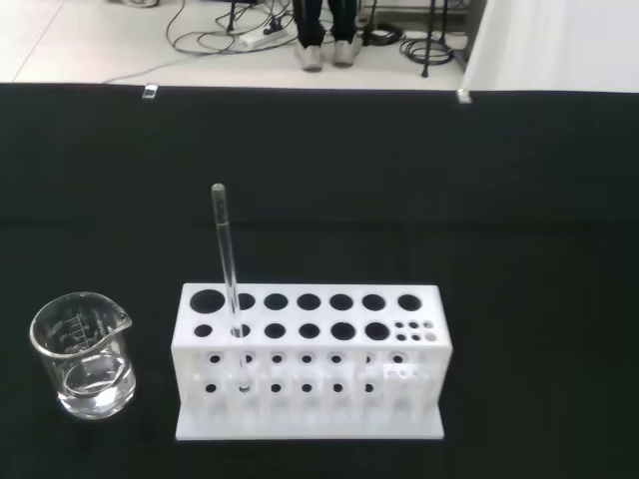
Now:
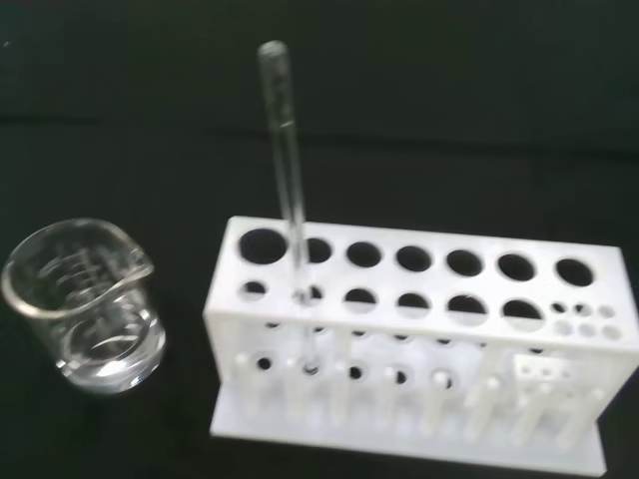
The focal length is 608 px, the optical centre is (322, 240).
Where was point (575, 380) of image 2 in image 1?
[414, 371]
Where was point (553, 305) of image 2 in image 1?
[396, 324]
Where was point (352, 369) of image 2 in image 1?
[274, 386]
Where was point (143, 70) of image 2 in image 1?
[97, 180]
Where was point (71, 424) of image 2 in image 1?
[71, 443]
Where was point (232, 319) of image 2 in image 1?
[188, 352]
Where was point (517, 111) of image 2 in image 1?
[383, 198]
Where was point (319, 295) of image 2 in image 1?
[248, 330]
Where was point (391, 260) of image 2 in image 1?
[294, 304]
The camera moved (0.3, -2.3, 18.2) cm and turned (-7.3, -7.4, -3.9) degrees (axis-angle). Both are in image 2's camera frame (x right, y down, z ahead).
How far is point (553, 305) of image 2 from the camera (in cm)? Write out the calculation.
Match in image 1: (396, 324)
Lens distortion: small
Without the rotation = (396, 324) rotated by (7.3, 7.4, 3.9) degrees = (473, 255)
Parallax in x = 473 - 553 = -80 px
Pixels from centre = 473 - 322 = 151 px
Depth = (focal length * move right - pixels from centre * move ahead) / parallax = (608 * 0.3 - 151 * 18.2) / (-80) = (182.4 - 2748.2) / (-80) = -2565.8 / (-80) = 32.1 cm
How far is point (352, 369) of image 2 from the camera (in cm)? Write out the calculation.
Match in image 1: (274, 386)
Lens distortion: small
Without the rotation = (274, 386) rotated by (7.3, 7.4, 3.9) degrees = (346, 305)
Parallax in y = 305 - 369 = -64 px
Pixels from centre = 305 - 240 = 65 px
Depth = (focal length * move down - pixels from centre * move ahead) / parallax = (608 * (-2.3) - 65 * 18.2) / (-64) = (-1398.4 - 1183) / (-64) = -2581.4 / (-64) = 40.3 cm
